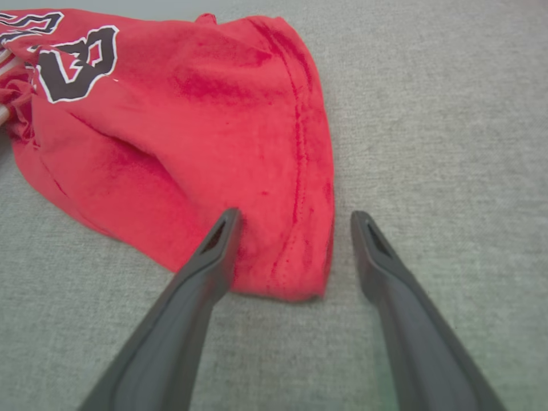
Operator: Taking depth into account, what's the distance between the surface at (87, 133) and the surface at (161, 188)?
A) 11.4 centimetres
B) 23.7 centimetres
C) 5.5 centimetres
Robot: C)
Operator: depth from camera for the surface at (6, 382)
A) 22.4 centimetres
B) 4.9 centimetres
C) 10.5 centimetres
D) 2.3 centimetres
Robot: C)
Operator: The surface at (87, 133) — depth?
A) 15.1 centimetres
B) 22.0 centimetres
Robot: A)
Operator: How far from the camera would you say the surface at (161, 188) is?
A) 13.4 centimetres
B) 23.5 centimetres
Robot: A)
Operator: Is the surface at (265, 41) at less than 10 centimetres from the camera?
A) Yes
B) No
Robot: B)
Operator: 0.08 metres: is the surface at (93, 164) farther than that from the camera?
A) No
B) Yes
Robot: B)
